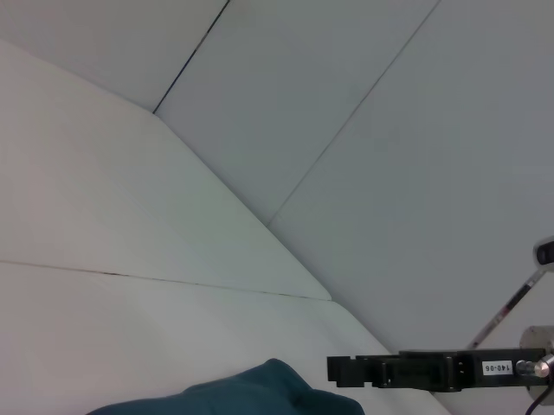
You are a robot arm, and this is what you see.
**Question:** the depth at the blue shirt at (250, 393)? Give it in m. Number only.
**Answer:** 0.395

**Question:** the depth at pixel (326, 185)? Give it in m. Number only.
**Answer:** 0.905

**Question:** the depth at pixel (202, 150)? Give it in m. Number only.
**Answer:** 1.054

**Question:** the depth at pixel (158, 279)? Give it in m. Number only.
**Answer:** 0.497

**Question:** the depth at pixel (133, 373)? Give it in m. Number only.
**Answer:** 0.356

**Question:** the depth at pixel (491, 134)? Give it in m. Number only.
**Answer:** 0.782

**Question:** What's the distance to pixel (48, 245) from the camera position? Give it in m. Number only.
**Answer:** 0.424

